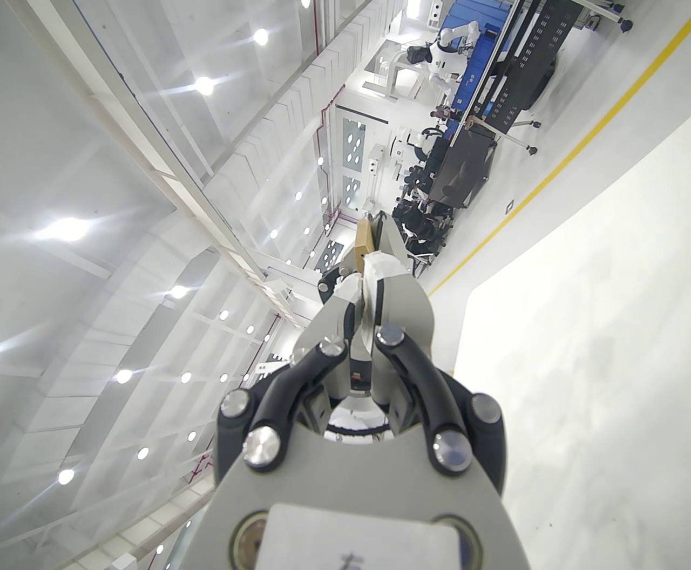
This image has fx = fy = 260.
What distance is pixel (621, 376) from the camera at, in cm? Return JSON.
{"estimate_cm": 24.3}
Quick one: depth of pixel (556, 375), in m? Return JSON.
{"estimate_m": 0.325}
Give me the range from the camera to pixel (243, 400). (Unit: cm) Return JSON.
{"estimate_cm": 8.5}
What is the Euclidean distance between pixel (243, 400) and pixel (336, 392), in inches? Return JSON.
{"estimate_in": 1.5}
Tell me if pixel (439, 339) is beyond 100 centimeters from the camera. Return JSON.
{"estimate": true}
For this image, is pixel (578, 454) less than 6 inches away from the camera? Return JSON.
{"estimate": false}
